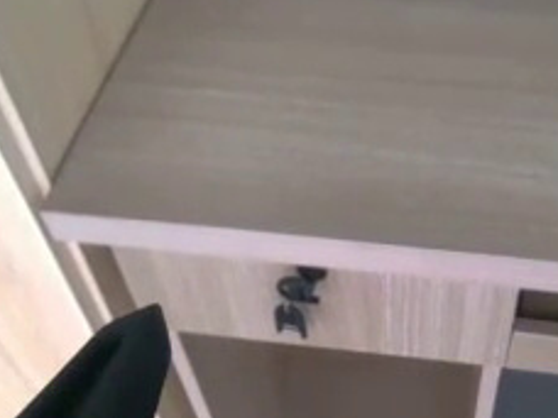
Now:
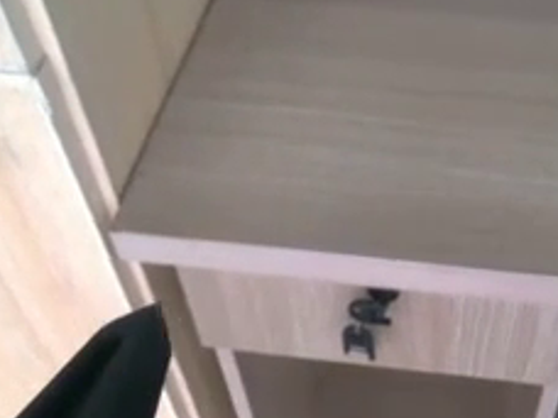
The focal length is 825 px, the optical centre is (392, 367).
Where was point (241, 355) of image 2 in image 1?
[185, 337]
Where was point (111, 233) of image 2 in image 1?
[42, 213]
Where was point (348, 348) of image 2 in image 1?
[281, 327]
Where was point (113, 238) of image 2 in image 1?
[45, 218]
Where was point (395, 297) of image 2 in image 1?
[323, 275]
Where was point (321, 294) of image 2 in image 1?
[253, 273]
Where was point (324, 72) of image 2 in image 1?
[260, 57]
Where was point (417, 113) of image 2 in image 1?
[349, 97]
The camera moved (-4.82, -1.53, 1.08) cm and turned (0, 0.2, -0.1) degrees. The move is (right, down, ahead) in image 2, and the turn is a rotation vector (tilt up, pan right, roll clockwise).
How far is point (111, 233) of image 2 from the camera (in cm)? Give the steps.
Same point in image 1: (42, 213)
Lens distortion: small
Corrected for the turn = (42, 213) rotated by (0, -0.2, 0.1) degrees = (39, 212)
Disparity in x = 39 - 111 = -72 px
Pixels from centre = 39 - 392 = -353 px
Depth = (focal length × move right - pixels from centre × move ahead) / disparity = (825 × (-4.82) - (-353) × 1.08) / (-72) = (-3976.5 - (-381.24)) / (-72) = -3595.26 / (-72) = 49.9 cm
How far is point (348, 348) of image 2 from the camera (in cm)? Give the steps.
Same point in image 1: (281, 327)
Lens distortion: small
Corrected for the turn = (281, 327) rotated by (0, -0.2, 0.1) degrees = (278, 327)
Disparity in x = 278 - 348 = -70 px
Pixels from centre = 278 - 392 = -114 px
Depth = (focal length × move right - pixels from centre × move ahead) / disparity = (825 × (-4.82) - (-114) × 1.08) / (-70) = (-3976.5 - (-123.12)) / (-70) = -3853.38 / (-70) = 55.0 cm
